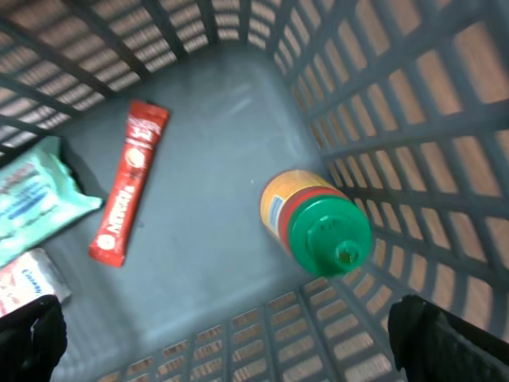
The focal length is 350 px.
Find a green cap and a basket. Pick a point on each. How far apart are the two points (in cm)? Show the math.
Green cap: pixel (329, 226), depth: about 16.6 cm
Basket: pixel (392, 94), depth: about 16.5 cm
Offset across the image: about 7.0 cm
Depth offset = 16.6 - 16.5 = 0.1 cm
Distance = sqrt(offset across the image^2 + depth offset^2) = sqrt(7.0^2 + 0.1^2) = 7.0 cm
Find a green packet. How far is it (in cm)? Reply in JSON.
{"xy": [20, 205], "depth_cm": 31.1}
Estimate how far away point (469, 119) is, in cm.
12.6
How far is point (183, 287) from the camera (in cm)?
33.4
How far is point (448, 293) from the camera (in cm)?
18.1
